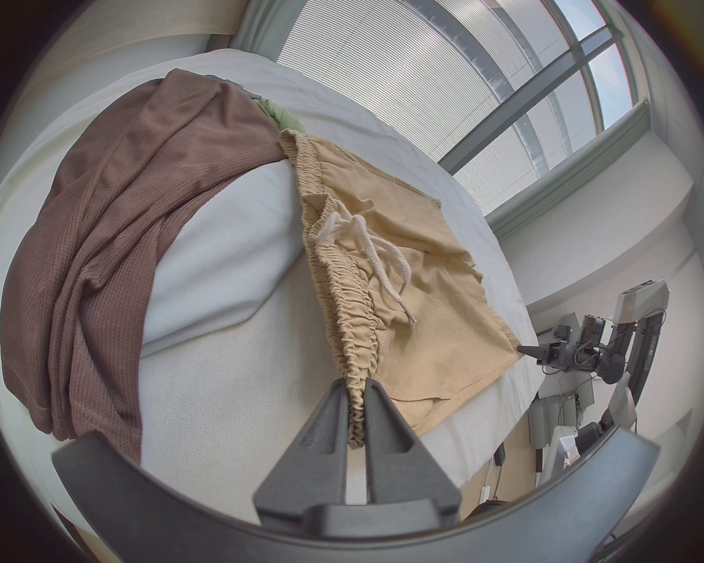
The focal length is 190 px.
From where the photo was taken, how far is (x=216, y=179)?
0.13 metres

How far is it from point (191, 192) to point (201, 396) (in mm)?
150

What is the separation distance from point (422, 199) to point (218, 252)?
0.47 meters

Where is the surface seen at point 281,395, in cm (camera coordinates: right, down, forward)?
(-5.4, 8.8, 12.9)

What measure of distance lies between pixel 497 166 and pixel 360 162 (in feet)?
5.18

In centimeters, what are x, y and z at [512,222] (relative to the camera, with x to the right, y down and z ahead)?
(159.6, -59.4, 149.5)

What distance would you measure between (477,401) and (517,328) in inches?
18.41

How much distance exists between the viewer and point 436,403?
0.640 ft

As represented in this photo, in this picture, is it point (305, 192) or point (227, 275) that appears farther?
point (305, 192)

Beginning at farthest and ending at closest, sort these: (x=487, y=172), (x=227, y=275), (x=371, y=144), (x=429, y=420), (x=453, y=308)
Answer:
(x=487, y=172) → (x=371, y=144) → (x=453, y=308) → (x=429, y=420) → (x=227, y=275)

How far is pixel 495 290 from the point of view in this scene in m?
0.53

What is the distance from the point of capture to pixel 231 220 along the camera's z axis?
13.1 centimetres

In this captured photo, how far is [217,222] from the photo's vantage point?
0.12 m

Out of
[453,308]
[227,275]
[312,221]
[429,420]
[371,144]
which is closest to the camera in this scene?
[227,275]

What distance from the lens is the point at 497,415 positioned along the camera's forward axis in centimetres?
27.8

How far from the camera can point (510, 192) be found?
1.33 m

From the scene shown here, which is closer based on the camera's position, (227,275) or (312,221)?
(227,275)

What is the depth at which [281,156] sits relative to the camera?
0.20 metres

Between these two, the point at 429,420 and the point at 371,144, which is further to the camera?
the point at 371,144

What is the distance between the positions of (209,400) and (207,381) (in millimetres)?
13

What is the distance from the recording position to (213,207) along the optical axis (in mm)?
120

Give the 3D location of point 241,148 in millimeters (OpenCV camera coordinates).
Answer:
(-122, -147, 164)

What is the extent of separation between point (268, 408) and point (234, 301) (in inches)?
3.33
